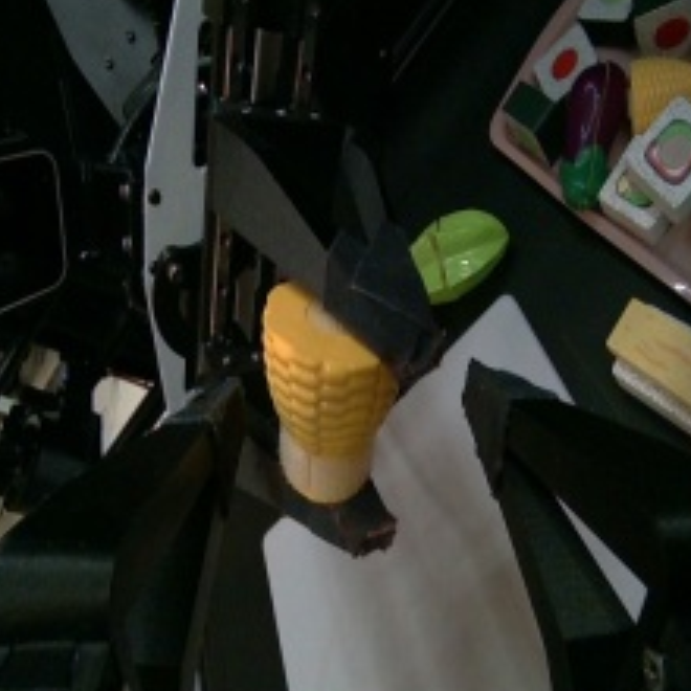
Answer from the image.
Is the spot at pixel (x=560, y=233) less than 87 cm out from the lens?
Yes
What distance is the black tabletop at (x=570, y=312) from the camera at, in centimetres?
34.2 cm.
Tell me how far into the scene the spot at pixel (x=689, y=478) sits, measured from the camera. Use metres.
Estimated at 0.082 m.
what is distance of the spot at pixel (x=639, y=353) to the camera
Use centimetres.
About 28.2 cm.
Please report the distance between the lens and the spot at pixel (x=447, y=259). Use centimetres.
Its depth is about 38.7 cm.
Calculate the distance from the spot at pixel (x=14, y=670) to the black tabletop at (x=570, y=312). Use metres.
Straight line: 0.344 m.
